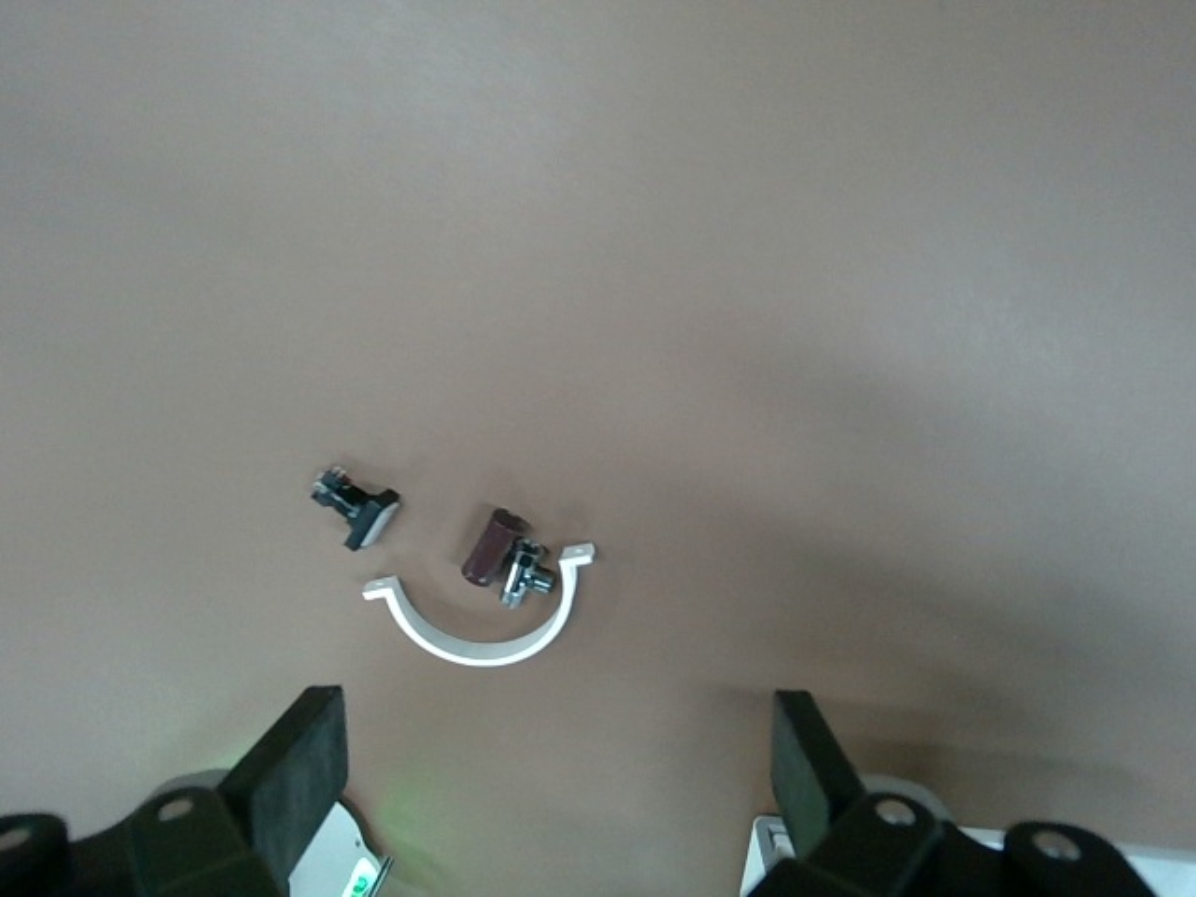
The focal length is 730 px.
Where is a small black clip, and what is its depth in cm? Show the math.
Position in the image: (357, 507)
Opposite edges: (313, 490), (385, 526)
Apparent size = √((385 - 313)² + (526 - 490)²) = 80 px
True size ≈ 6.5 cm
Depth = focal length · true size / apparent size = 730 · 6.5 / 80 = 59.3 cm
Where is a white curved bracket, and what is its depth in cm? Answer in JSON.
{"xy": [483, 654], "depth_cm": 63.3}
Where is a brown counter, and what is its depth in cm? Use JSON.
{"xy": [748, 281], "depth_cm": 53.5}
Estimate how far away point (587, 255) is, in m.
0.533
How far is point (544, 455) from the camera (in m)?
0.586
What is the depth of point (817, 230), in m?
0.521
